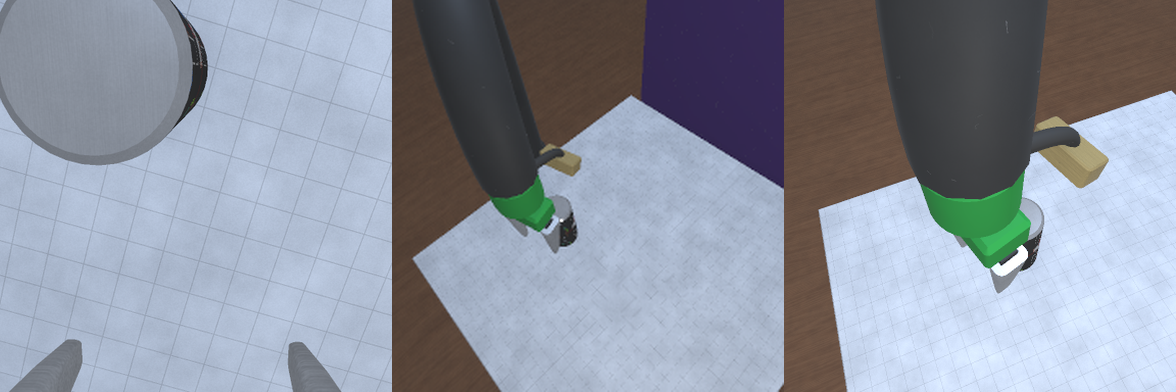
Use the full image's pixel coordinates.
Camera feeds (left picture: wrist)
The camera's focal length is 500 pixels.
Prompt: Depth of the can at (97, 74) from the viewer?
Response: 16.2 cm

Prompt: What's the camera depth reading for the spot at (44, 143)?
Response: 17.0 cm

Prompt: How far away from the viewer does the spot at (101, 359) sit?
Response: 32.7 cm

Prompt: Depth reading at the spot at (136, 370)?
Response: 32.7 cm

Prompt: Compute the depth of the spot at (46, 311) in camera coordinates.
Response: 32.1 cm

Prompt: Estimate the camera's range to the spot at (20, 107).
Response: 16.6 cm

